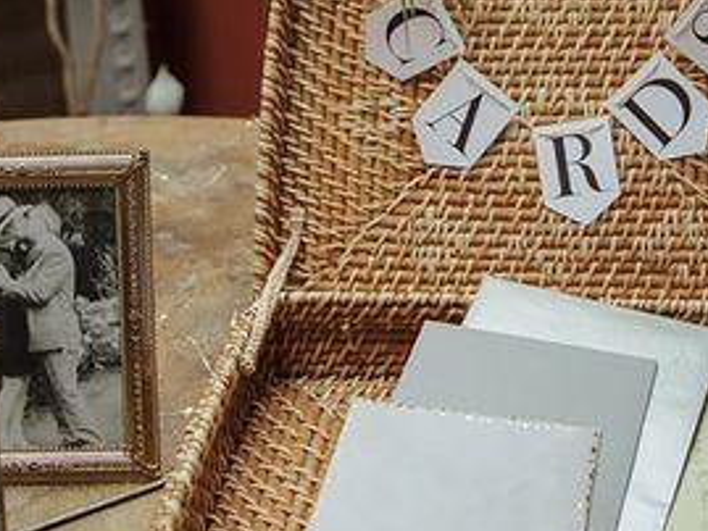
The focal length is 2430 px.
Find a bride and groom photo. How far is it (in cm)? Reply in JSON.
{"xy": [40, 308], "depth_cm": 147.9}
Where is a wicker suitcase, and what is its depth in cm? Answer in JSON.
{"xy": [430, 258], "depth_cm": 161.8}
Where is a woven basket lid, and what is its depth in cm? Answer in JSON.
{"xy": [556, 69], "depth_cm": 164.2}
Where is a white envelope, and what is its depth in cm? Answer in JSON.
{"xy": [661, 411], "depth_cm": 147.3}
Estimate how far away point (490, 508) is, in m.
1.386
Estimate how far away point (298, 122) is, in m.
1.646
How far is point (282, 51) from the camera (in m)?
1.648
